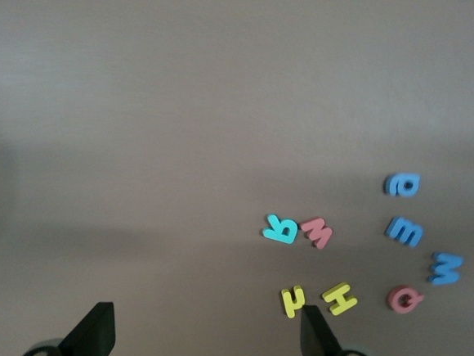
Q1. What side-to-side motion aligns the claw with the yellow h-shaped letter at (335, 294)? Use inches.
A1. Right by 5.2 inches

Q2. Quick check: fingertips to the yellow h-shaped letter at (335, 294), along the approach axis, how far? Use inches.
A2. 7.5 inches

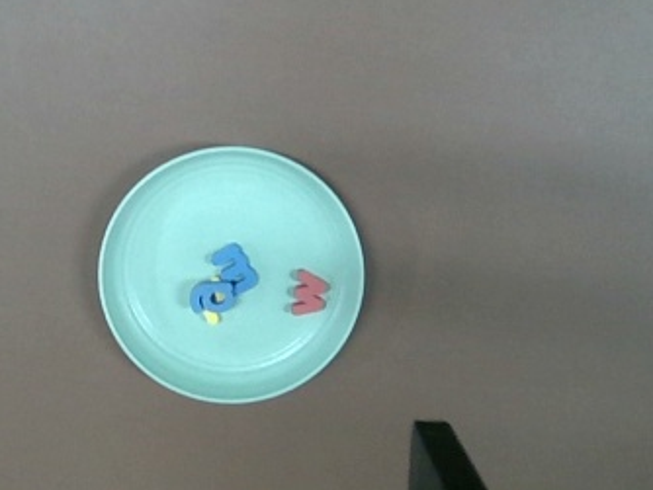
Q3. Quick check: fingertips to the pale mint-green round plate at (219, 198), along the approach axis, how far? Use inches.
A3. 16.5 inches

